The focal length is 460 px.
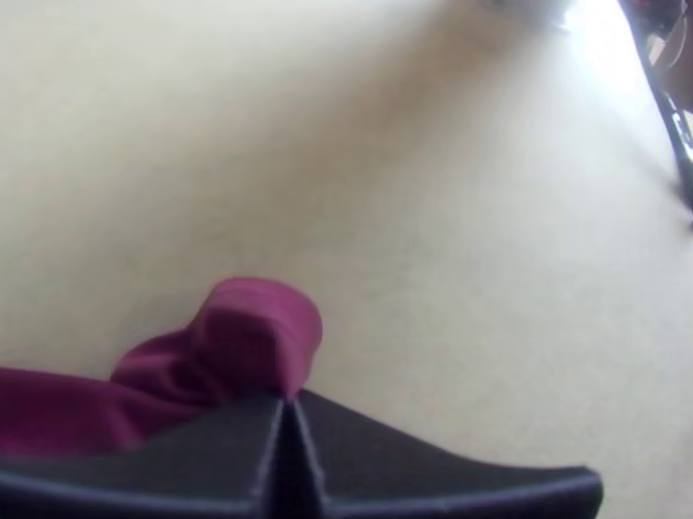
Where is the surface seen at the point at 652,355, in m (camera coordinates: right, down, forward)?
(0.130, 0.037, 0.157)

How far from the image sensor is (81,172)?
0.185 metres

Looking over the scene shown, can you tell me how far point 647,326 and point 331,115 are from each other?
0.166 meters

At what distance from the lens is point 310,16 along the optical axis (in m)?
0.225

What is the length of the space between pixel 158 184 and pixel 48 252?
0.059m

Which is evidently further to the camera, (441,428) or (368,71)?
(368,71)

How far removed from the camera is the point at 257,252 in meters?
0.170

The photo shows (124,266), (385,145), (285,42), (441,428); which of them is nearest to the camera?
(441,428)

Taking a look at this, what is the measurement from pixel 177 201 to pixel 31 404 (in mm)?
102

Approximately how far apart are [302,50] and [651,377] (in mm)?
220

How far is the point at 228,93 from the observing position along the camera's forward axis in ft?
0.663

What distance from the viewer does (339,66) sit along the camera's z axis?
20.9 cm

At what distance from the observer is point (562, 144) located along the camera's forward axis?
19.5 centimetres

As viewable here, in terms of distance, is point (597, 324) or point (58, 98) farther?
point (58, 98)

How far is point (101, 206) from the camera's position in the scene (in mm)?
178

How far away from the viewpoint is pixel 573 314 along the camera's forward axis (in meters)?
0.163

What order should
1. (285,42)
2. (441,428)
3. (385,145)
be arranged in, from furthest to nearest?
(285,42) > (385,145) > (441,428)

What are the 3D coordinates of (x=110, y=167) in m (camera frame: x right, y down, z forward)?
(-0.106, -0.044, 0.186)

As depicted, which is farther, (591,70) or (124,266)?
(591,70)

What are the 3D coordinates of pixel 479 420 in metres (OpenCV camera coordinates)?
(0.048, 0.055, 0.148)

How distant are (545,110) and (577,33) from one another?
8.4cm

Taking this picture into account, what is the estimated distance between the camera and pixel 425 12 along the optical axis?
0.229m

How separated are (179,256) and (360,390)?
8.5 centimetres
